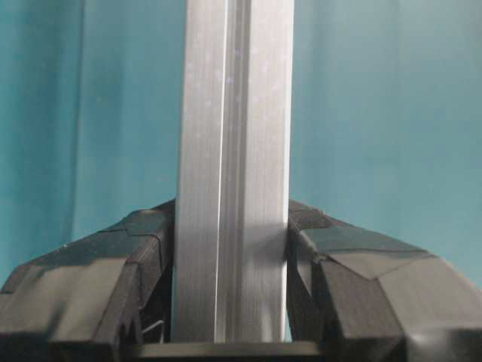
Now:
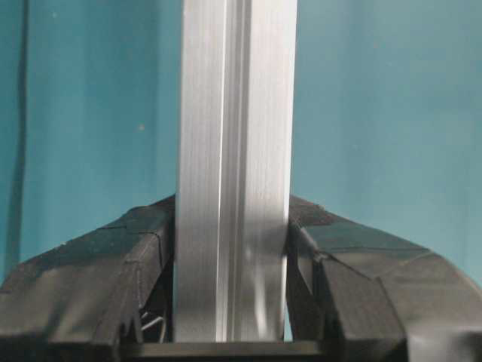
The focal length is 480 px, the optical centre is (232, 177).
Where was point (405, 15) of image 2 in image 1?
[350, 108]
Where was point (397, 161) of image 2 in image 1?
[349, 212]
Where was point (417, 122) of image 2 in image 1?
[362, 184]
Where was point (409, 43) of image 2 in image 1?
[354, 128]
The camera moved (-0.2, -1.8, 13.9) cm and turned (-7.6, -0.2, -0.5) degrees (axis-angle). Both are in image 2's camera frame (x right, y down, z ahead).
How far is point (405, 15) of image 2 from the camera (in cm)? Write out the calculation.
In image 1: (350, 108)
Lens distortion: small
Corrected for the turn = (350, 108) rotated by (7.6, 0.2, 0.5) degrees = (356, 42)
Shift in x = 356 - 405 = -49 px
Pixels from centre = 356 - 232 = 124 px
Depth = (focal length · move right - pixels from centre · move ahead) / shift = (480 · (-0.2) - 124 · 13.9) / (-49) = (-96 - 1723.6) / (-49) = -1819.6 / (-49) = 37.1 cm
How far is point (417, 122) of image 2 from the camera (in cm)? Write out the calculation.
In image 1: (362, 184)
Lens distortion: small
Corrected for the turn = (362, 184) rotated by (7.6, 0.2, 0.5) degrees = (365, 121)
Shift in x = 365 - 417 = -52 px
Pixels from centre = 365 - 232 = 133 px
Depth = (focal length · move right - pixels from centre · move ahead) / shift = (480 · (-0.2) - 133 · 13.9) / (-52) = (-96 - 1848.7) / (-52) = -1944.7 / (-52) = 37.4 cm
